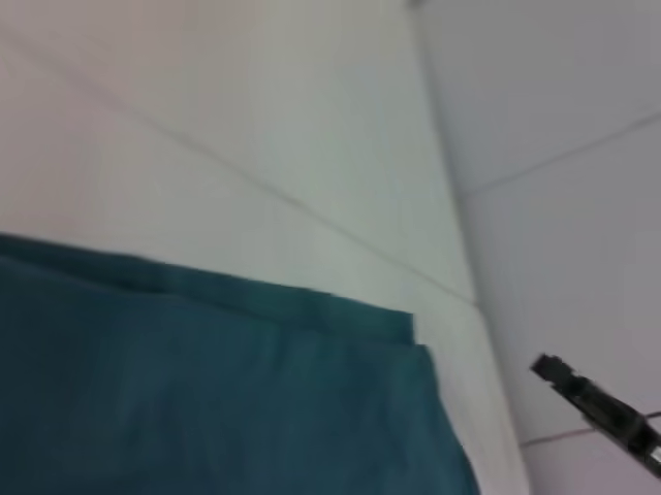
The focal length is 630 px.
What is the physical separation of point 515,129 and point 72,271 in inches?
32.55

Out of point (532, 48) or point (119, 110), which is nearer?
point (119, 110)

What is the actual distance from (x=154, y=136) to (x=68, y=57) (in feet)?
0.228

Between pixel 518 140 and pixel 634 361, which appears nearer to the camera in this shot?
pixel 634 361

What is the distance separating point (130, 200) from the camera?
377mm

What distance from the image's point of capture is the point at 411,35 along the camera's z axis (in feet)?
3.757

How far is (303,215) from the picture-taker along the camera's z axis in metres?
0.560

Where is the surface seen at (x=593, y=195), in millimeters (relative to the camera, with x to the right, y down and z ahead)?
(384, -81, 904)

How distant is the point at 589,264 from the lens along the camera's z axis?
0.885 m

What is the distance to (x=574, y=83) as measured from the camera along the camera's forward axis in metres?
0.958

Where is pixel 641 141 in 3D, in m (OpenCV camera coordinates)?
(0.442, -0.154, 0.883)

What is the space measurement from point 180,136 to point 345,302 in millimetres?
212

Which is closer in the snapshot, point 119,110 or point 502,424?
point 119,110

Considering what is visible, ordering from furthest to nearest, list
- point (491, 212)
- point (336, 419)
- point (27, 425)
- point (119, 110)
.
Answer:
point (491, 212) > point (336, 419) > point (119, 110) > point (27, 425)

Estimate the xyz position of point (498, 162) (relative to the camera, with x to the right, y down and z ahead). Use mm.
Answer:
(276, -142, 1002)

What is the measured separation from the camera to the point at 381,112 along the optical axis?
86.7 cm

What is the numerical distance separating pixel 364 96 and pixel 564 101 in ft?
1.115

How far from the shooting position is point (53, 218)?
12.71 inches

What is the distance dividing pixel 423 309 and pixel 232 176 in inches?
13.38

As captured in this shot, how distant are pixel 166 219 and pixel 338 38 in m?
0.503

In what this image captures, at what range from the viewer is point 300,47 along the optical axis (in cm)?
69.7

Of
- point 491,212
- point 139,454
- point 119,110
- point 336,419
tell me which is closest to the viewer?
point 139,454

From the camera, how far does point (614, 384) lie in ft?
2.732
